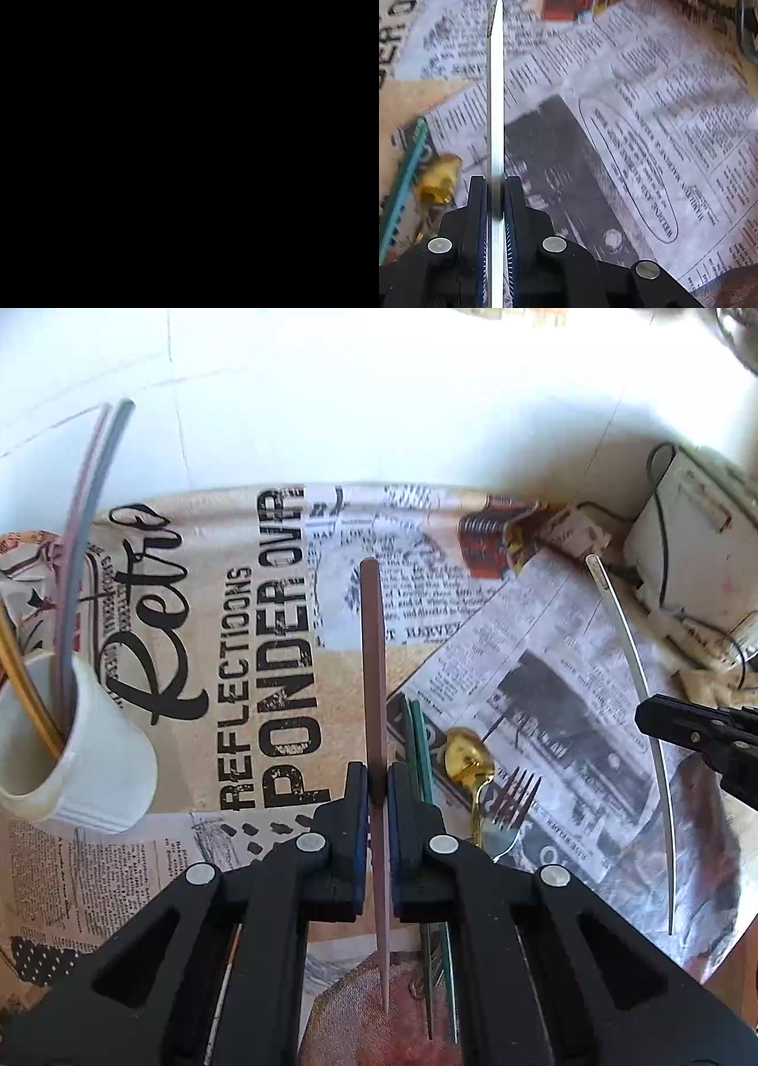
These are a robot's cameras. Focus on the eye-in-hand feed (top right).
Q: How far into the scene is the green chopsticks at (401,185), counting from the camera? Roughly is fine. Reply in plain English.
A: Roughly 21 cm.
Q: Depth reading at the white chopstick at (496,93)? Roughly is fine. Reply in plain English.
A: Close to 13 cm.
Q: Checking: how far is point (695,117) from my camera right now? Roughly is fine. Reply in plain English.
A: 24 cm, roughly.
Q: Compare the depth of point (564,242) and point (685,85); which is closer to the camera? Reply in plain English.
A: Point (564,242) is closer to the camera.
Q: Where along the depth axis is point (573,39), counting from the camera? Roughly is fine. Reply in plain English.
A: That's 27 cm.
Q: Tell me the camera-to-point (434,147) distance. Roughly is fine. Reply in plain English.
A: I'd say 23 cm.
